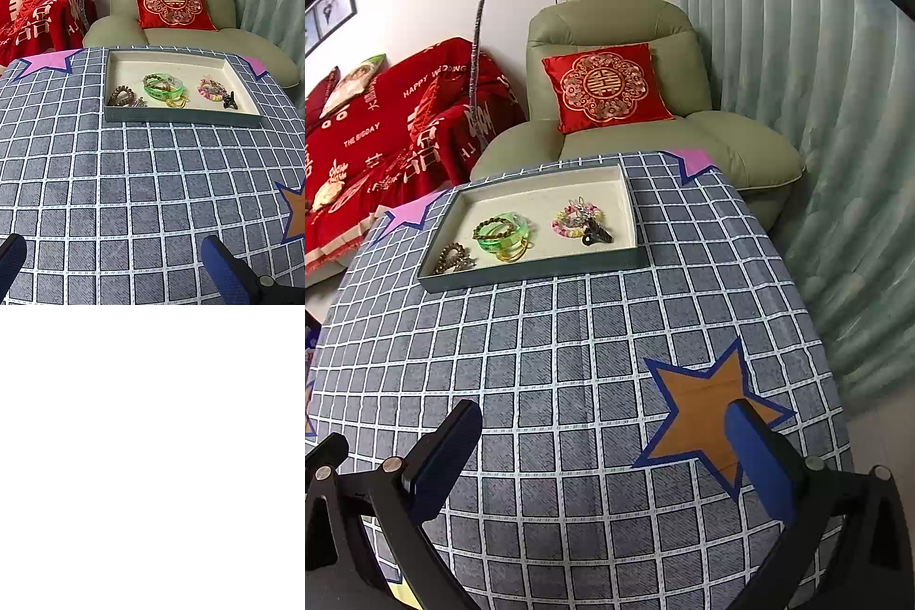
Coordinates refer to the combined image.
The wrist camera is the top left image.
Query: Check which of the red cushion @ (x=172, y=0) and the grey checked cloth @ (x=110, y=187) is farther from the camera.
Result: Given the red cushion @ (x=172, y=0) and the grey checked cloth @ (x=110, y=187), the farther one from the lens is the red cushion.
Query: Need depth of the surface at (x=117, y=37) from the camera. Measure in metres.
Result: Along the camera's viewing axis, the surface at (x=117, y=37) is 0.676 m out.
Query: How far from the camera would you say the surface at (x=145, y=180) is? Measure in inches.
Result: Looking through the camera, the surface at (x=145, y=180) is about 11.0 in away.
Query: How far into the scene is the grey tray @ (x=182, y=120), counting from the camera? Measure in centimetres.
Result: The camera sees the grey tray @ (x=182, y=120) at a depth of 34.4 cm.
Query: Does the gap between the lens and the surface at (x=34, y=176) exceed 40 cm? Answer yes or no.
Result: No.
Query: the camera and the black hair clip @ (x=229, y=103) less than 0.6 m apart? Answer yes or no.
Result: Yes.
